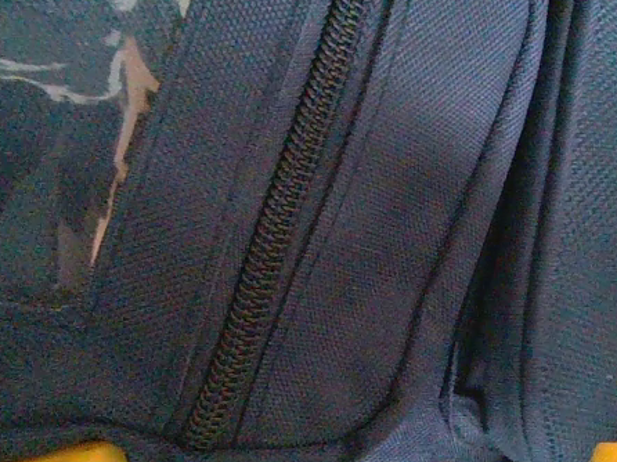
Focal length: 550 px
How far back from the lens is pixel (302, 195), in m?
Roughly 0.096 metres.
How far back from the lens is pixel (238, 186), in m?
Roughly 0.092 metres.
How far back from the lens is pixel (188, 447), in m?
Roughly 0.095 metres.
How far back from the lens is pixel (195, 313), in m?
Roughly 0.092 metres.
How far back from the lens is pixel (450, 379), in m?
Roughly 0.120 metres.
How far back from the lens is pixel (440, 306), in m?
Roughly 0.114 metres.
